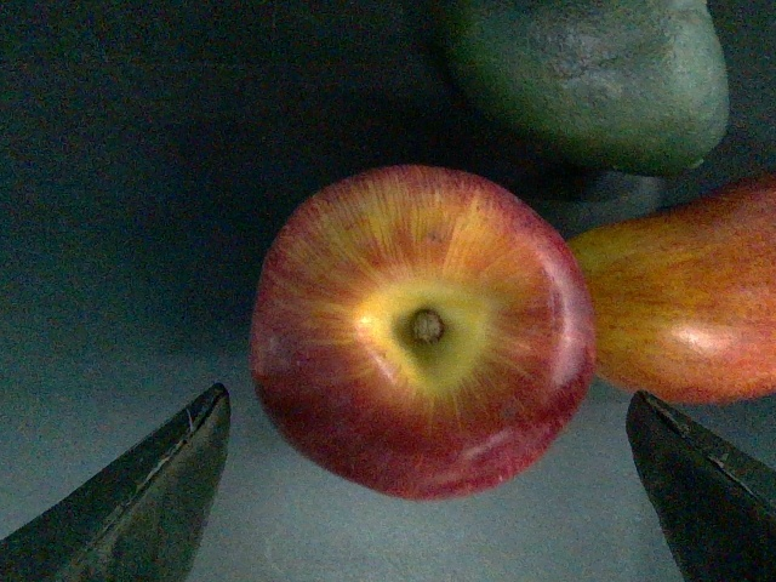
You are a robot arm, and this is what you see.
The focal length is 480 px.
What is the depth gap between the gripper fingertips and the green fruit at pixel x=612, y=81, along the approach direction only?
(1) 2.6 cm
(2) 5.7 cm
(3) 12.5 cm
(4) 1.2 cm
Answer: 2
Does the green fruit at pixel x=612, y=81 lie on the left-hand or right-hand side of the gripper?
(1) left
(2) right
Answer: 2
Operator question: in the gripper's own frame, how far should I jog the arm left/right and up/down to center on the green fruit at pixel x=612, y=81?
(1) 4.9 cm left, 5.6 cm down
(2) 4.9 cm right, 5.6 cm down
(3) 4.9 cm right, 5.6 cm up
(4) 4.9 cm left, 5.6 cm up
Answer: 3
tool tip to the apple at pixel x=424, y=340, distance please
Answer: 1.6 cm
